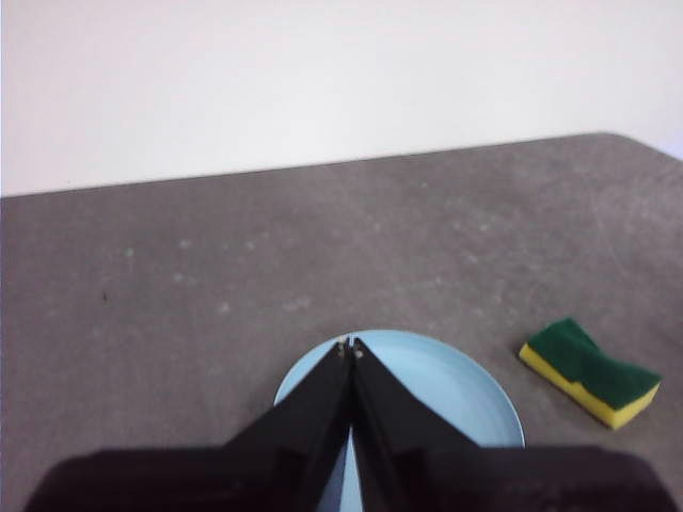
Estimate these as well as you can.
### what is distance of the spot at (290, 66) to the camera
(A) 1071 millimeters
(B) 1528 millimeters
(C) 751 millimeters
C

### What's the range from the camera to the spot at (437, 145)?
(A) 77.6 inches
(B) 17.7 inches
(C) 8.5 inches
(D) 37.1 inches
D

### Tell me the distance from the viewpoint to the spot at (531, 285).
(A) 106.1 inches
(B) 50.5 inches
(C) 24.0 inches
C

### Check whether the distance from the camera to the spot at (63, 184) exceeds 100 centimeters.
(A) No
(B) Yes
A

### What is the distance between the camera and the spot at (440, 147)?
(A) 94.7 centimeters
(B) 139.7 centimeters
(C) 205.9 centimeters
A

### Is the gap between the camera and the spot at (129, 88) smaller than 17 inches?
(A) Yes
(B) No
B

